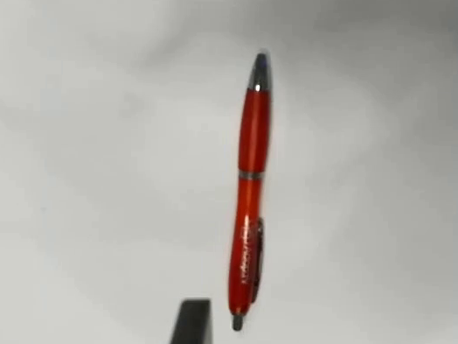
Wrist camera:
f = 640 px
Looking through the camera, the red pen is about 314 mm away.
